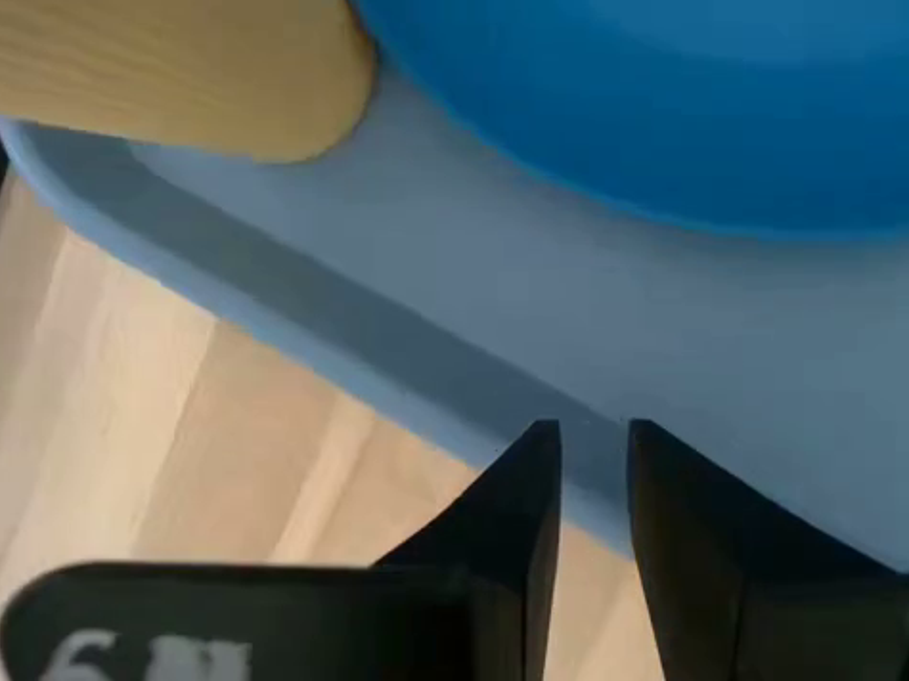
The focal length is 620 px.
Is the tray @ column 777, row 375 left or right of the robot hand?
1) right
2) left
1) right
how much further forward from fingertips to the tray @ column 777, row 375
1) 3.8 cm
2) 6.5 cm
1) 3.8 cm
